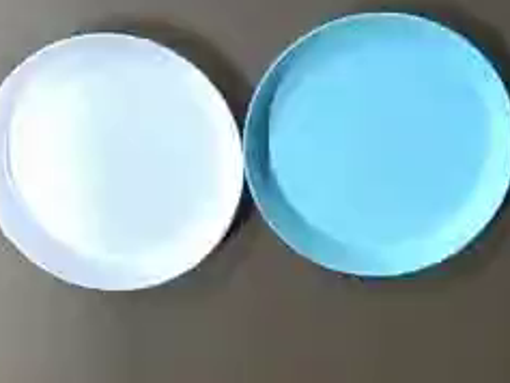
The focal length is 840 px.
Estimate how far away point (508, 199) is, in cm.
58.3
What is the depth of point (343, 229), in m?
0.591
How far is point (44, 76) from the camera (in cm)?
57.4
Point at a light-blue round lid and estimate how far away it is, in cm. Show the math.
Position in the image: (379, 132)
Opposite edges: (381, 13), (381, 274)
Size in pixels = 274 - 13 = 261 px
True size ≈ 18.3 cm
Distance = focal length × true size / size in pixels = 840 × 18.3 / 261 = 58.9 cm
